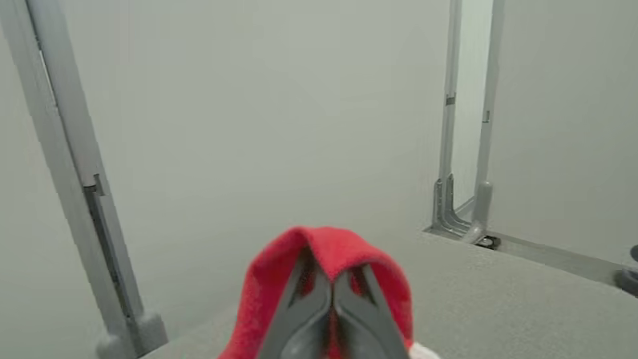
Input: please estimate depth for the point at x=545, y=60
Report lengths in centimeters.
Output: Along the camera's viewing axis, the point at x=545, y=60 is 87.1 cm out.
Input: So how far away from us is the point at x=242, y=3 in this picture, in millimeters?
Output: In camera coordinates, the point at x=242, y=3 has a depth of 713 mm.
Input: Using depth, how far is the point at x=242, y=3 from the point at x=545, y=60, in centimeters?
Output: The distance of the point at x=242, y=3 from the point at x=545, y=60 is about 65.4 cm.
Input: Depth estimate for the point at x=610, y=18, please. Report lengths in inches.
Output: Looking through the camera, the point at x=610, y=18 is about 30.0 in away.
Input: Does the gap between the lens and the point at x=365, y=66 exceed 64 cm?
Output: Yes
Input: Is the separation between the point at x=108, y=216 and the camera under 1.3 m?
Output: Yes
